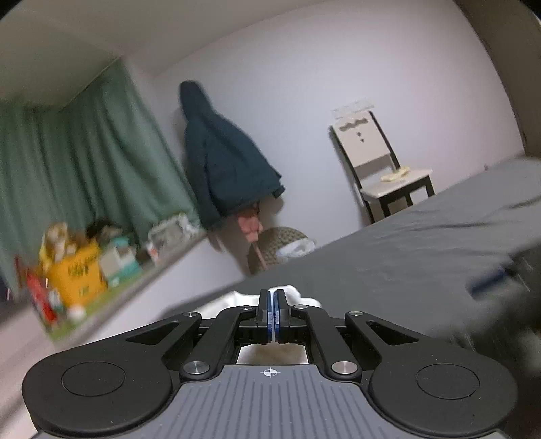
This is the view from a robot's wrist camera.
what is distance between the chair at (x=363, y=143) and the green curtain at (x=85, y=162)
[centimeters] 197
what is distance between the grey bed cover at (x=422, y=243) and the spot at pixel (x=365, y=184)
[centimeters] 142
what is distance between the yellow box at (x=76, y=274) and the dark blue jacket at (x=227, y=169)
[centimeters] 101
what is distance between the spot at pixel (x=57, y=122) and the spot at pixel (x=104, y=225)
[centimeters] 85
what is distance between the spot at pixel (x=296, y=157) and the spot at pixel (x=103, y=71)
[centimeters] 156
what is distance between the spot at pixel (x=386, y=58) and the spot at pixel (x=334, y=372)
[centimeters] 234
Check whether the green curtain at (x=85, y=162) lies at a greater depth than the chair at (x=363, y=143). No.
